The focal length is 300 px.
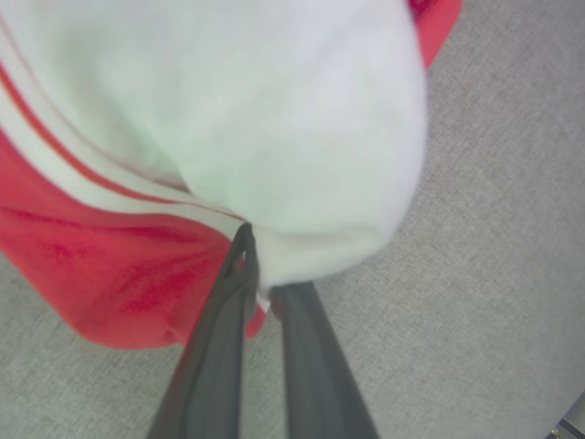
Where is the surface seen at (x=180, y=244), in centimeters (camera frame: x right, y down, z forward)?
(-4.3, 1.0, 11.1)

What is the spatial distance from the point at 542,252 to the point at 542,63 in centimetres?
8.7

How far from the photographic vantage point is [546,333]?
16.0 cm

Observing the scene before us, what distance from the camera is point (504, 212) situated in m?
0.138

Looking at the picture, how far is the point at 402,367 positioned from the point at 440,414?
0.129 ft

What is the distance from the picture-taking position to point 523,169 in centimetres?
13.6

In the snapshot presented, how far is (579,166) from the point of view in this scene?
0.143 metres

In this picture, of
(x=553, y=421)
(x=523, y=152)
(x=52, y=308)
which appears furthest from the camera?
(x=553, y=421)

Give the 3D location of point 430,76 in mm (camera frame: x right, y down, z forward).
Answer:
(56, -58, 121)

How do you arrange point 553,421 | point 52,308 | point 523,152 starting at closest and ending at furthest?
point 52,308, point 523,152, point 553,421

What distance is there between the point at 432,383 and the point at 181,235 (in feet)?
0.447

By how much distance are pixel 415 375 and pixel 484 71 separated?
13.8 cm

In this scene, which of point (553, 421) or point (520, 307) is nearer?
point (520, 307)

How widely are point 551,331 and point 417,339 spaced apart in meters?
0.083

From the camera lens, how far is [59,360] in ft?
0.374

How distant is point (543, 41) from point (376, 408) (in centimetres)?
18.1

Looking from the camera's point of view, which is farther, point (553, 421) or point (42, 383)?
point (553, 421)

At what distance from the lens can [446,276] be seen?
0.137 m

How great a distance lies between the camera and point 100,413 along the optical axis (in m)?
0.119

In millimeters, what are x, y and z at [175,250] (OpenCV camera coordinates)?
(-45, 12, 112)

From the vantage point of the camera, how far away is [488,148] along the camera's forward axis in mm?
130

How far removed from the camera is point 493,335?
0.151 m
